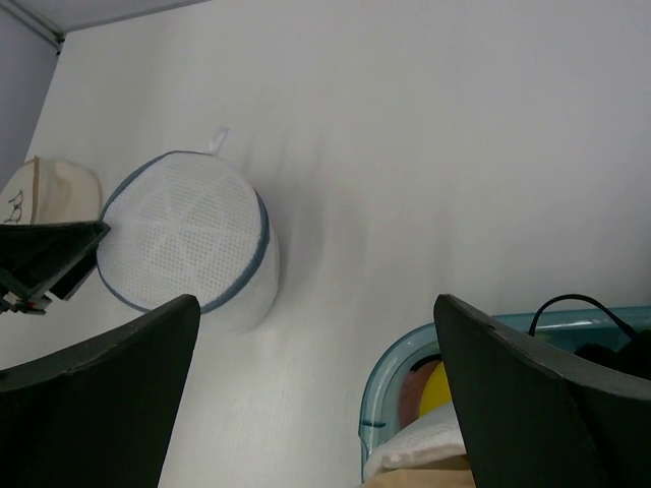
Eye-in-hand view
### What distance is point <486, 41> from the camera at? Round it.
43 centimetres

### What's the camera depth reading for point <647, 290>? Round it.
33 centimetres

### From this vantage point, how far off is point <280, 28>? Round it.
55 centimetres

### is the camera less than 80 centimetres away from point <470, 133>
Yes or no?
yes

